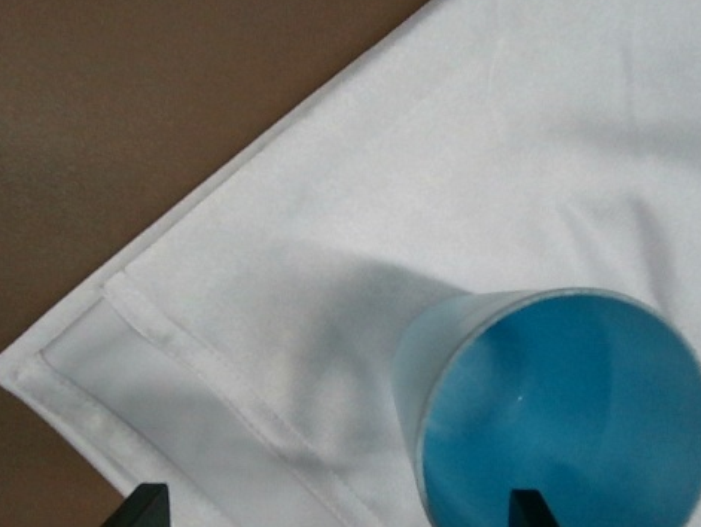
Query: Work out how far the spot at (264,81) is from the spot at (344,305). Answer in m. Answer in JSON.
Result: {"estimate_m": 0.081}
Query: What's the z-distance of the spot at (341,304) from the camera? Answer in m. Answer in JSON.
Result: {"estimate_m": 0.198}
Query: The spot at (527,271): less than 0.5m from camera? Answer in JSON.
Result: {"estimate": true}
